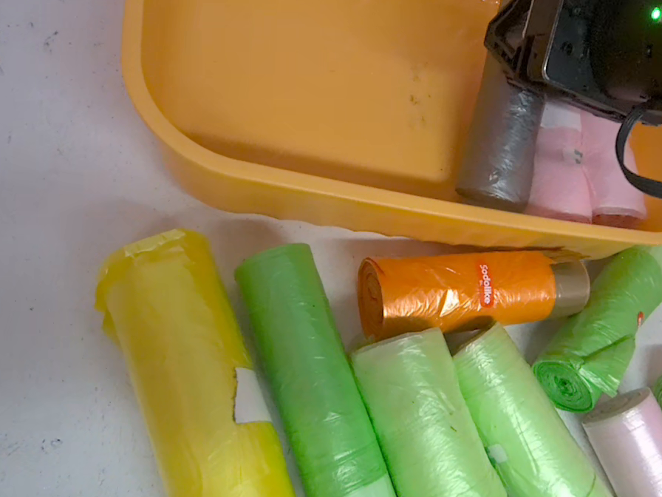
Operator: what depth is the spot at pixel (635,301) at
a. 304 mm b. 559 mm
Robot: a
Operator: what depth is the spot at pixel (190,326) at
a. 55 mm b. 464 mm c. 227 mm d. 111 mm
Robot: c
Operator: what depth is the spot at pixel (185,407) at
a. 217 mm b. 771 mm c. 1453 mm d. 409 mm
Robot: a
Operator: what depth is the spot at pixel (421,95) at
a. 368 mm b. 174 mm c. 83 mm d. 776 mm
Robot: a
